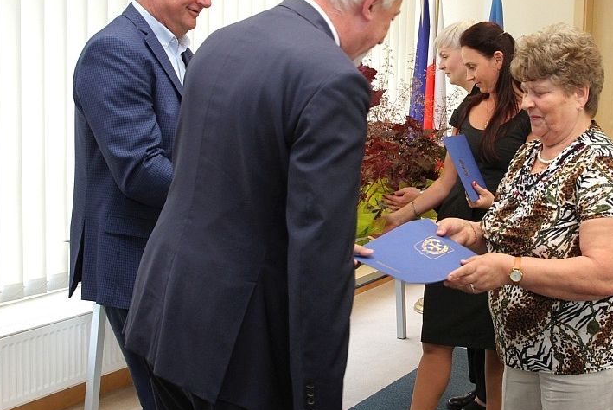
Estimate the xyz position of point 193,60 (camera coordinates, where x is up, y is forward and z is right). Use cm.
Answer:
(26, 150, -20)

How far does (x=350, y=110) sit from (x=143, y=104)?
94 centimetres

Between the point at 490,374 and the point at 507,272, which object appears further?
the point at 490,374

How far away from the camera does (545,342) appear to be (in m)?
1.80

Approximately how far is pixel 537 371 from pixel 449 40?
1540mm

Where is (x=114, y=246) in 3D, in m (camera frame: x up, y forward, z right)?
(-0.11, 2.17, -0.49)

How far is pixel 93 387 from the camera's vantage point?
342cm

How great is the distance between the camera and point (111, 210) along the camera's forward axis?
218 cm

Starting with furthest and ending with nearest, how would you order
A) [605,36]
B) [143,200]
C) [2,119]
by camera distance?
1. [605,36]
2. [2,119]
3. [143,200]

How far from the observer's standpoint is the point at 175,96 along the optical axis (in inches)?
87.5

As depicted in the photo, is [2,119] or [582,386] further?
[2,119]

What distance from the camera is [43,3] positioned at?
340 centimetres

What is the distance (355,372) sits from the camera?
4196 mm

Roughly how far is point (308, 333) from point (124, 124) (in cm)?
94

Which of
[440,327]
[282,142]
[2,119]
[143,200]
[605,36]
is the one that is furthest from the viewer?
[605,36]

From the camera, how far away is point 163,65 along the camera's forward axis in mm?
2194

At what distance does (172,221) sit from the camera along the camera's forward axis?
4.77ft

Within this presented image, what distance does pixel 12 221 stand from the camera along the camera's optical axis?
3430mm

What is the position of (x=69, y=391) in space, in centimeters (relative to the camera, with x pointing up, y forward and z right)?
(-80, 368, -101)

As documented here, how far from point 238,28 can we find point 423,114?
3.36 m

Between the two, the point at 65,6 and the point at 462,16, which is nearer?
the point at 65,6

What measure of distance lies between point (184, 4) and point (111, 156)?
53 cm

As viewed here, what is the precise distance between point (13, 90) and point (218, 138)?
2.22m
